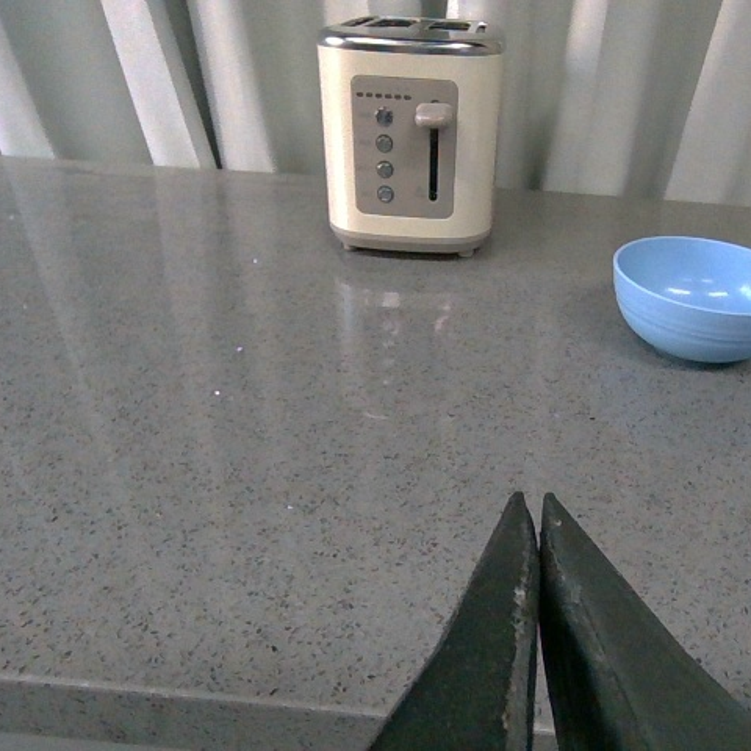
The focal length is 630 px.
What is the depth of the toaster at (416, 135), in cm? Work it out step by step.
Actual size ≈ 13.9 cm
Edge pixels: (325, 131), (495, 139)
Size in pixels = √((495 - 325)² + (139 - 131)²) = 170 px
Depth = focal length · actual size / size in pixels = 630 · 13.9 / 170 = 51.5 cm
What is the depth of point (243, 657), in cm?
23.4
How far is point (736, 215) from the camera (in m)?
0.746
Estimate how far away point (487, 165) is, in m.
0.523
